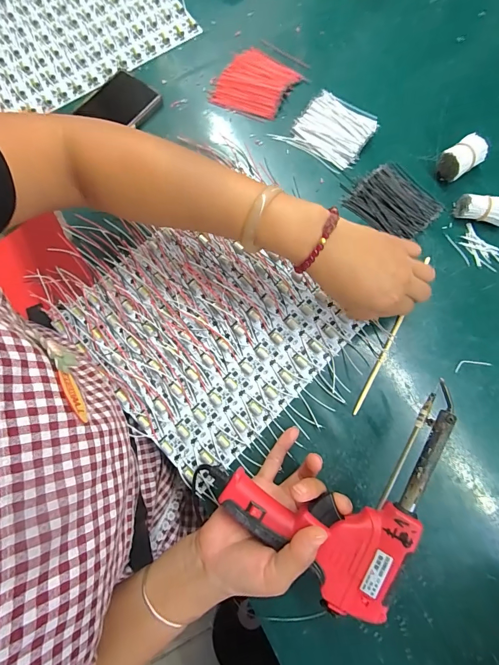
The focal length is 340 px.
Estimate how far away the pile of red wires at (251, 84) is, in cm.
44.7
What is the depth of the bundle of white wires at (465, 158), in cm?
39.3
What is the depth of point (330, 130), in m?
0.417
